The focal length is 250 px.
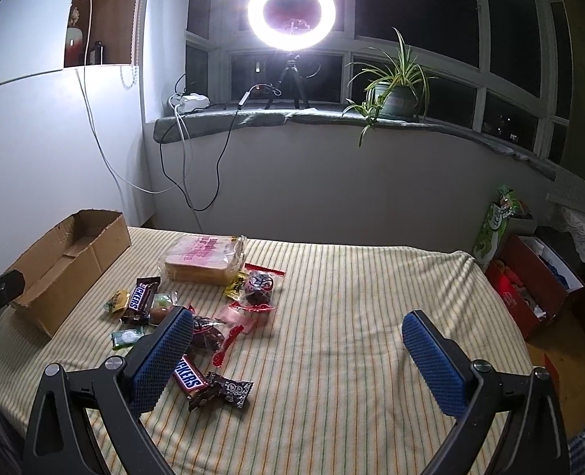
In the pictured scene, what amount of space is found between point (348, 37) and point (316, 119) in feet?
2.910

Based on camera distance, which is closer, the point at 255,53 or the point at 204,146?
the point at 204,146

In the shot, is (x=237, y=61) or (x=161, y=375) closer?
(x=161, y=375)

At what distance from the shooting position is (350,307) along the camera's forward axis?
0.306m

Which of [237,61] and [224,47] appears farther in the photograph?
[237,61]

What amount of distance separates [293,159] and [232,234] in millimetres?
318

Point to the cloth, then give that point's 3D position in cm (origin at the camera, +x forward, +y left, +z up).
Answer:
(355, 328), at (27.6, -7.3, -10.6)

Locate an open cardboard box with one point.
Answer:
[69,262]

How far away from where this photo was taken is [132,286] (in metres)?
0.319

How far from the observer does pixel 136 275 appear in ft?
1.110

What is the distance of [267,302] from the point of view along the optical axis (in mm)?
291

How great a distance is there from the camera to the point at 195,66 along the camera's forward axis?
3.240 ft

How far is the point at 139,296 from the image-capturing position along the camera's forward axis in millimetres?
281

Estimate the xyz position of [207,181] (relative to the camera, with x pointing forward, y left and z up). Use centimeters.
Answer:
(73.1, 26.0, 17.0)

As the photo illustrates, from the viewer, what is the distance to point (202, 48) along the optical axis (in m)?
0.949

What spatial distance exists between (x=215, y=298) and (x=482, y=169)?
84.2cm

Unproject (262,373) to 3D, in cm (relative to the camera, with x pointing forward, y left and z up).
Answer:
(22.6, 3.1, -13.7)

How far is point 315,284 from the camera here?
33.9 centimetres

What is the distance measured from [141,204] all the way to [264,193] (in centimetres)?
41.1

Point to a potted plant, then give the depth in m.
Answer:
[394,85], 0.536 m
